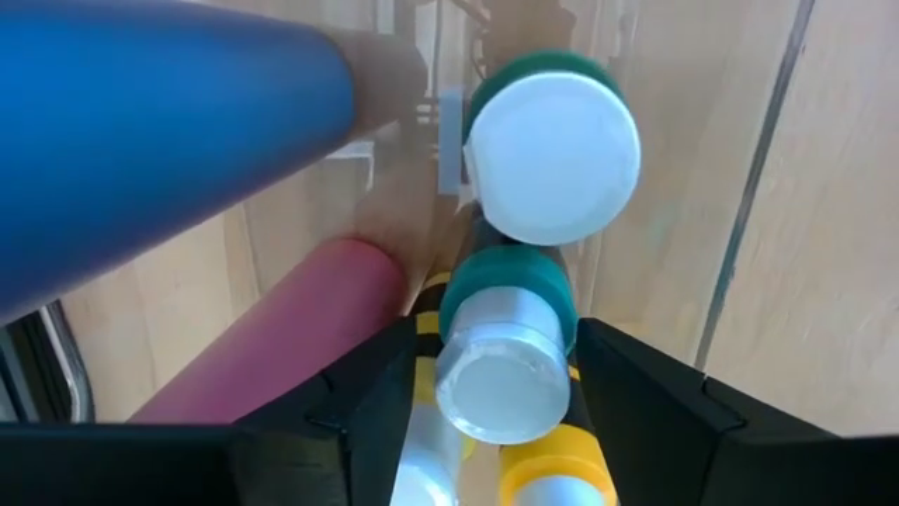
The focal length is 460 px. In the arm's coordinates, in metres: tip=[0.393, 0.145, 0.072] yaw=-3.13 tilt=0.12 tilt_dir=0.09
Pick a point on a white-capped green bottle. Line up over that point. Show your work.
White-capped green bottle: pixel (503, 380)
Where the gripper would land: (495, 336)
Gap right in the picture ≈ 0.002 m
Gap up in the picture ≈ 0.005 m (measured in the arm's xy plane; from this camera angle, the point appears below the landing spot)
Picture right, in the arm's axes = (cos(yaw), sin(yaw)) = (cos(-3.13), sin(-3.13)) = (-1.000, -0.012)
Picture up, in the arm's axes = (-sin(yaw), cos(yaw)) = (0.012, -1.000)
Move = gap right × picture right + gap up × picture up = 0.002 × (-1.000, -0.012) + 0.005 × (0.012, -1.000) = (-0.002, -0.005) m
New position = tip + move = (0.393, 0.145) + (-0.002, -0.005) = (0.391, 0.140) m
Length of the move = √((-0.002)² + (-0.005)²) = 0.005 m
Already lined up (within 0.02 m)? 0.005 < 0.02, so yes
